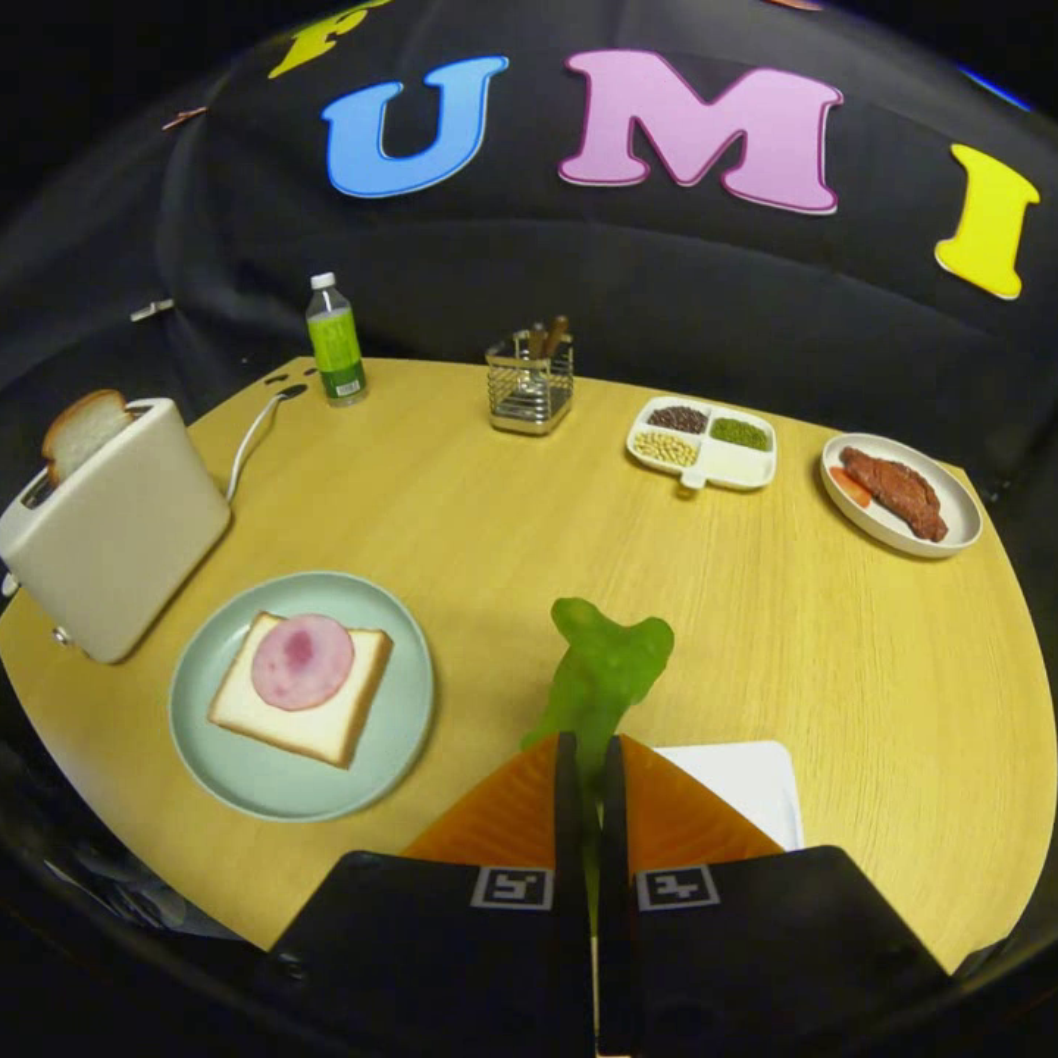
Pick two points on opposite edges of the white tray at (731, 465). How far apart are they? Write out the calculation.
Physical size: about 16.7 cm
Edge pixels: (630, 429), (776, 463)
Size in the image = sqrt((776 - 630)^2 + (463 - 429)^2) = 150 px
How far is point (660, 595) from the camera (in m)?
0.36
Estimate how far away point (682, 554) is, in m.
0.40
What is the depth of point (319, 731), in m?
0.23
